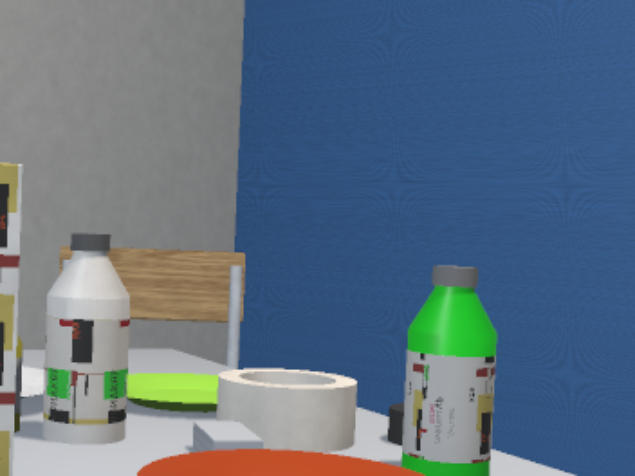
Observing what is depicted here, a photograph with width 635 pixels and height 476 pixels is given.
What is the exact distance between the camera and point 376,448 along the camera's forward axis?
0.828 metres

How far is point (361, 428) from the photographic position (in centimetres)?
90.9

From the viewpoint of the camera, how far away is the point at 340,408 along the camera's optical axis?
2.647 ft

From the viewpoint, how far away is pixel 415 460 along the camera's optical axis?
2.384 feet

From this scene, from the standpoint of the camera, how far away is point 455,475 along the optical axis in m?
0.717

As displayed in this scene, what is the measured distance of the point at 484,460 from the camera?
72.8cm

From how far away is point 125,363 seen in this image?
2.602ft

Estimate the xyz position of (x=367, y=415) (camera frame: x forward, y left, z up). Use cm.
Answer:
(97.5, -4.4, -16.1)

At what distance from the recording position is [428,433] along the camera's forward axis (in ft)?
2.365

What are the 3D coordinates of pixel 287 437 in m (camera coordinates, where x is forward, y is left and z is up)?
(0.788, 0.022, -0.148)

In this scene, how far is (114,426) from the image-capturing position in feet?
2.565

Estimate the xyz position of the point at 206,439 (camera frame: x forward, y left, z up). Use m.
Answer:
(0.738, 0.077, -0.141)
